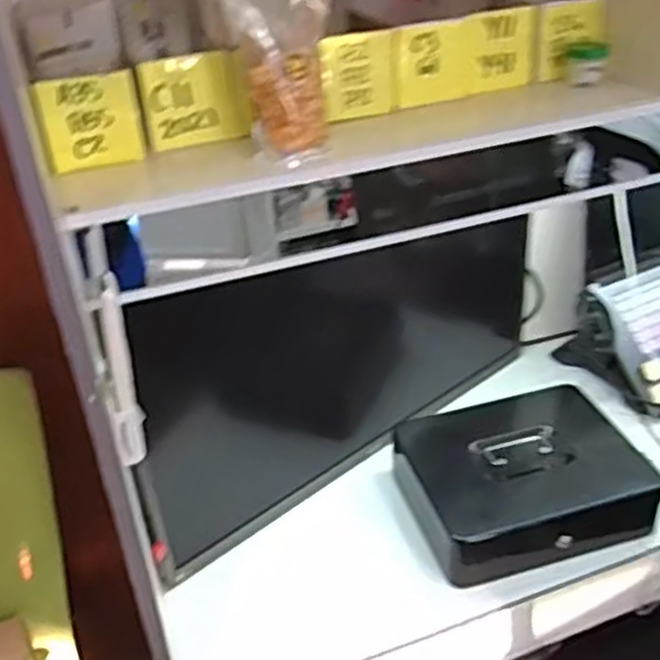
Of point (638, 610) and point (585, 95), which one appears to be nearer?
point (585, 95)

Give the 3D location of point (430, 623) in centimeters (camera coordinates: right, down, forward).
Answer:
(12.3, 35.9, 94.8)

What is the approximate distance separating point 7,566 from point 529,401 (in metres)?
0.762

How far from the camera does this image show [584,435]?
105.8 cm

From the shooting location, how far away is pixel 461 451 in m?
1.066

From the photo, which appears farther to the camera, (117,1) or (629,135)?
(629,135)

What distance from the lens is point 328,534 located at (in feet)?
3.527

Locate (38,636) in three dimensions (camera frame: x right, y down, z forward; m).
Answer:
(-0.390, 0.410, 1.043)

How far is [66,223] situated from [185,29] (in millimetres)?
355

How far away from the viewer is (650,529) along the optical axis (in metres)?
1.001

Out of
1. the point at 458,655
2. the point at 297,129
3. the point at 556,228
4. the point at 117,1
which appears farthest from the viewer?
the point at 556,228

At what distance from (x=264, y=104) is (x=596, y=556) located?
687 mm

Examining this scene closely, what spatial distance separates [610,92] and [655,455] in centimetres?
50.2

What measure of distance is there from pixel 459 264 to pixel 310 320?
0.320m

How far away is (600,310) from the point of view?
123.8 cm

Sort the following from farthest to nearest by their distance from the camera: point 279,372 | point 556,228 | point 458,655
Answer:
point 279,372 → point 556,228 → point 458,655

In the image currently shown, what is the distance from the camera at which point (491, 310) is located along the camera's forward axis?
143.2 centimetres

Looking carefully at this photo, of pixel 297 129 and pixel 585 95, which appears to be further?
pixel 585 95

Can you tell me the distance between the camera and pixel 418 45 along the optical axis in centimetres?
88.4

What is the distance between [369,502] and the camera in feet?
3.619

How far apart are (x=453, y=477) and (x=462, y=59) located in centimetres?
53.2

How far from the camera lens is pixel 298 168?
0.802m

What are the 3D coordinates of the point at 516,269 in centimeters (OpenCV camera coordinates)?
(32.3, -10.4, 133.4)
